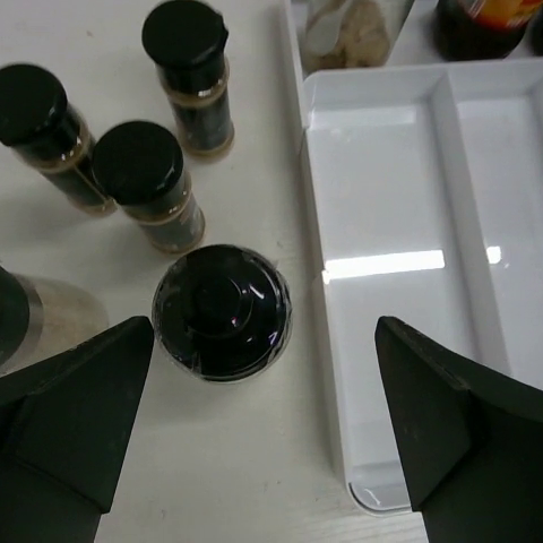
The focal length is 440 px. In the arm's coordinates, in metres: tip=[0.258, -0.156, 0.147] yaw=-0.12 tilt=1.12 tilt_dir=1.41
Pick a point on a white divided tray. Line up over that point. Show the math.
White divided tray: pixel (532, 163)
Where the gripper would land: (260, 334)
Offset right in the image ≈ 0.199 m
Offset up in the image ≈ 0.134 m
Image right, in the arm's axes = (cos(yaw), sin(yaw)) = (cos(-0.12), sin(-0.12)) = (0.993, -0.120)
Image up, in the arm's axes = (-sin(yaw), cos(yaw)) = (0.120, 0.993)
Move = offset right · image right + offset up · image up = 0.199 · (0.993, -0.120) + 0.134 · (0.120, 0.993) = (0.214, 0.109) m
Target = tip + move = (0.258, -0.156) + (0.214, 0.109) = (0.472, -0.047) m
Distance to move = √(0.214² + 0.109²) = 0.240 m
Lined up before the move (within 0.02 m)? 0.240 ≥ 0.02, so no
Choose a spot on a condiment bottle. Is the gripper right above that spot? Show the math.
Condiment bottle: pixel (25, 112)
Where the gripper would land: (260, 334)
Offset right in the image ≈ -0.107 m
Offset up in the image ≈ 0.102 m
Image right, in the arm's axes = (cos(yaw), sin(yaw)) = (cos(-0.12), sin(-0.12)) = (0.993, -0.120)
Image up, in the arm's axes = (-sin(yaw), cos(yaw)) = (0.120, 0.993)
Move = offset right · image right + offset up · image up = -0.107 · (0.993, -0.120) + 0.102 · (0.120, 0.993) = (-0.094, 0.114) m
Target = tip + move = (0.258, -0.156) + (-0.094, 0.114) = (0.164, -0.042) m
Distance to move = √((-0.094)² + 0.114²) = 0.148 m
Lined up (within 0.02 m)? 0.148 ≥ 0.02, so no
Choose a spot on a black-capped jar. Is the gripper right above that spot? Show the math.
Black-capped jar: pixel (183, 33)
Where the gripper would land: (260, 334)
Offset right in the image ≈ -0.038 m
Offset up in the image ≈ 0.146 m
Image right, in the arm's axes = (cos(yaw), sin(yaw)) = (cos(-0.12), sin(-0.12)) = (0.993, -0.120)
Image up, in the arm's axes = (-sin(yaw), cos(yaw)) = (0.120, 0.993)
Move = offset right · image right + offset up · image up = -0.038 · (0.993, -0.120) + 0.146 · (0.120, 0.993) = (-0.020, 0.150) m
Target = tip + move = (0.258, -0.156) + (-0.020, 0.150) = (0.238, -0.006) m
Distance to move = √((-0.020)² + 0.150²) = 0.151 m
Lined up (within 0.02 m)? 0.151 ≥ 0.02, so no
